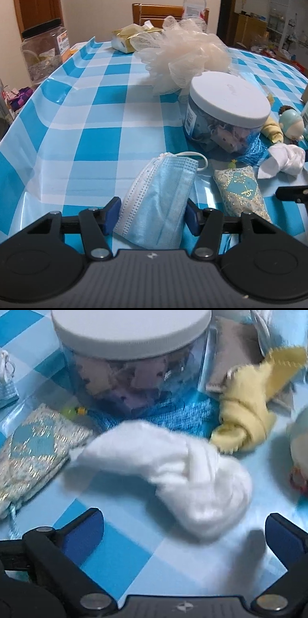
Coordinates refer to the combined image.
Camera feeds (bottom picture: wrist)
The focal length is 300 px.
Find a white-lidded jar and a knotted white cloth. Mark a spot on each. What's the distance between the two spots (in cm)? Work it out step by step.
White-lidded jar: at (131, 331), depth ~ 14.1 cm
Knotted white cloth: at (191, 476), depth ~ 15.1 cm
Difference across the image ~ 7.8 cm
Depth difference = 15.1 - 14.1 = 1.0 cm
Distance = sqrt(difference across the image**2 + depth difference**2) = sqrt(7.8**2 + 1.0**2) = 7.9 cm
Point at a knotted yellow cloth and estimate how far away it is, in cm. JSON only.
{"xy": [250, 407], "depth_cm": 17.8}
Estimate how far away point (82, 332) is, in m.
0.139
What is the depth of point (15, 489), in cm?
14.3
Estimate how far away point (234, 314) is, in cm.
24.1
